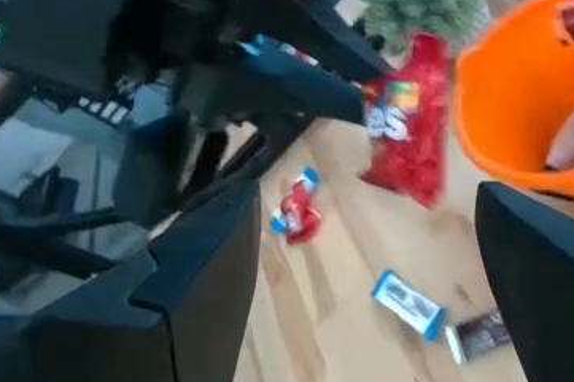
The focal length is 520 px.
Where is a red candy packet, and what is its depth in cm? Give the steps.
Pixel: (404, 96)
Opposite edges: (367, 118), (446, 121)
Apparent span = sqrt((446 - 367)**2 + (121 - 118)**2) = 79 px
Physical span ~ 2.8 cm
Distance = focal length * physical span / apparent span = 520 * 2.8 / 79 = 18.4 cm
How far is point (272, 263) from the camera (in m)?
0.690
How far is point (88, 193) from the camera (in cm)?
293.2
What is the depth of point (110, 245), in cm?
83.9
